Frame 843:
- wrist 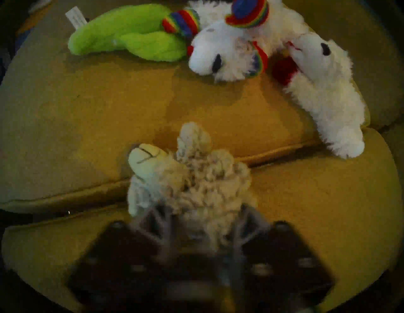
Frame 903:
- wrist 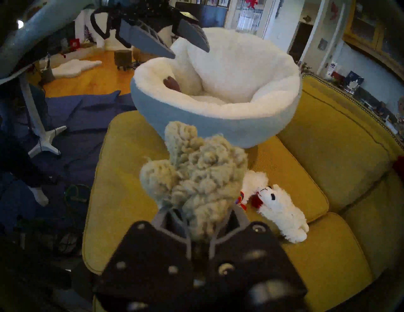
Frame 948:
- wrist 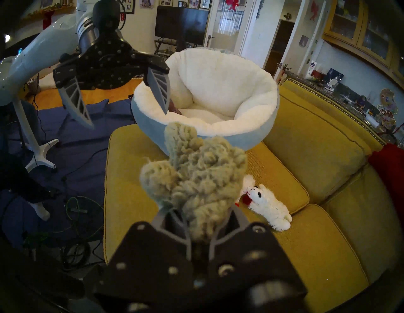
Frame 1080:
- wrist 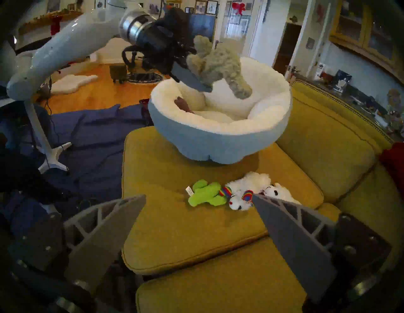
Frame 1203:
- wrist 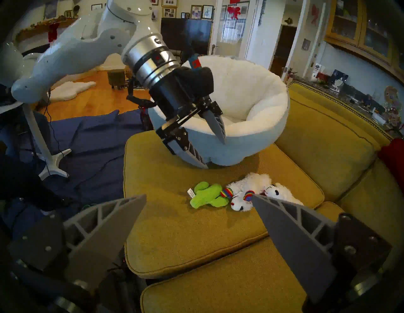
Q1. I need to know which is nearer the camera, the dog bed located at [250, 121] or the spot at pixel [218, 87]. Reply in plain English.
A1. The dog bed located at [250, 121], by the look of it.

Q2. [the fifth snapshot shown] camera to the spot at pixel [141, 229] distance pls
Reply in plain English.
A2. It's 0.374 m away.

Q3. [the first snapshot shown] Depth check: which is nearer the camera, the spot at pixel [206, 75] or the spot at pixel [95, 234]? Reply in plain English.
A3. Closer: the spot at pixel [95, 234]

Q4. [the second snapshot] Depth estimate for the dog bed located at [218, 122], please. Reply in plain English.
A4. Depth: 0.292 m.

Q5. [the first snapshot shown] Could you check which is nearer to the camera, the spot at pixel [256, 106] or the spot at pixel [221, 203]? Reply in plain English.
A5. That's the spot at pixel [221, 203].

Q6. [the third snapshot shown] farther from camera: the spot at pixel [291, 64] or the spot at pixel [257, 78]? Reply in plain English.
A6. The spot at pixel [291, 64], by depth.

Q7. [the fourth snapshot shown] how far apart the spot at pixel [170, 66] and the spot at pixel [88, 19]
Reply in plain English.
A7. Straight line: 0.215 m.

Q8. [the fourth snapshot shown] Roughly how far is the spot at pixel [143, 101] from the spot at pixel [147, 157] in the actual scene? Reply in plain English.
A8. That's roughly 1.397 m.

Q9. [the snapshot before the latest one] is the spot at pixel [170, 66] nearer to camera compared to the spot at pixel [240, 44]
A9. yes

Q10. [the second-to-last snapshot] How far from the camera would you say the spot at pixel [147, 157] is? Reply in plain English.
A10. Approximately 0.539 m.

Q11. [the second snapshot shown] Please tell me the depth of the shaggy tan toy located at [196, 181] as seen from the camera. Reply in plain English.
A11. Looks like 0.088 m.

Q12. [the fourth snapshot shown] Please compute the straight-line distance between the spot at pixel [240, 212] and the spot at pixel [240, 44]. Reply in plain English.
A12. Close to 3.534 m.

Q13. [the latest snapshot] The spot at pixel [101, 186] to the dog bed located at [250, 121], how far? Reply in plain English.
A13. Roughly 1.252 m.

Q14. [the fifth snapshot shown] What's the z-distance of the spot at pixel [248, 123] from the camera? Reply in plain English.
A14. Its depth is about 0.417 m.

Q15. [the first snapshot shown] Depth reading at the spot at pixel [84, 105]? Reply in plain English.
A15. Roughly 0.119 m from the viewpoint.

